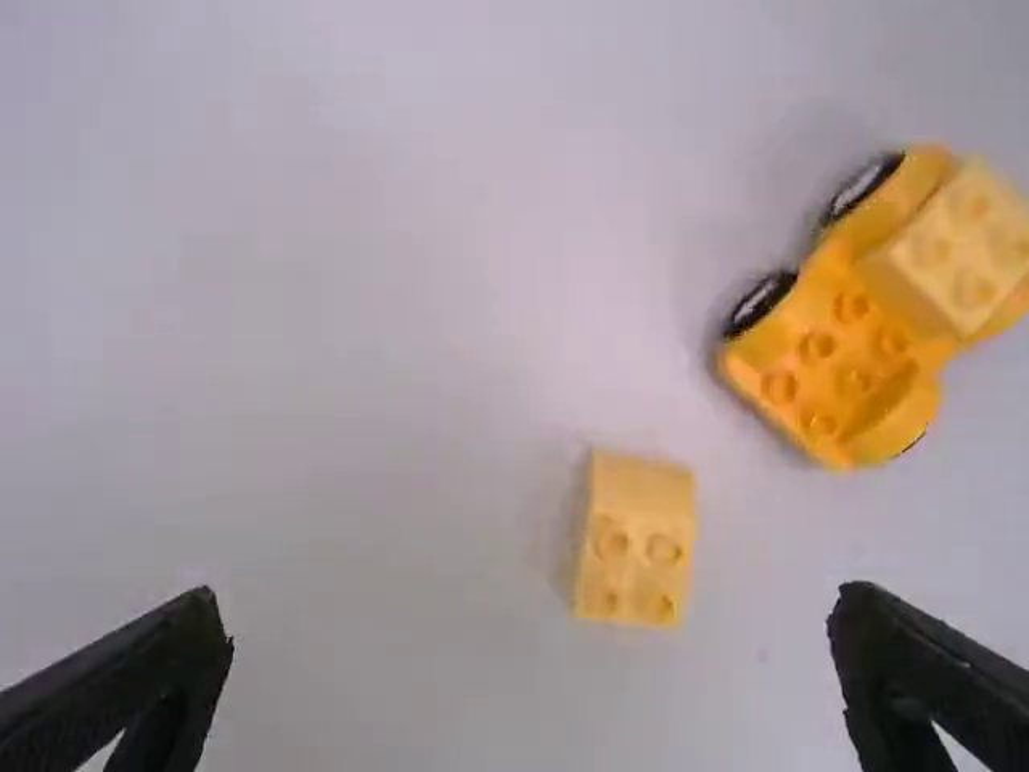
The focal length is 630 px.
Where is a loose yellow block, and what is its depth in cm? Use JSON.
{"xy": [635, 537], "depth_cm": 18.0}
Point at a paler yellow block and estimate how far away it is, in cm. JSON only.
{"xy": [962, 250], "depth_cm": 16.6}
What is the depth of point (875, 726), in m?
0.08
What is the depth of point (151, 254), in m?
0.19
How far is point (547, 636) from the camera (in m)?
0.20
